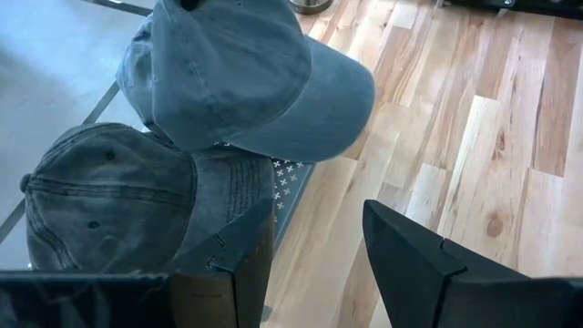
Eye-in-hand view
> how far forward along the approach axis is the dark grey cap located at (130,199) relative to the finger tips
Tell me briefly.
Roughly 0.122m ahead of the tips.
> Which way is the dark grey cap located at (130,199) from the fingertips, left or right, and how far? Tell me briefly.
Roughly 0.146m left.
> Work out how the tool tip must move in its own frame to touch the blue-grey cap located at (230,80). Tell me briefly.
0.070m left, 0.037m up and 0.189m forward, relative to the hand.
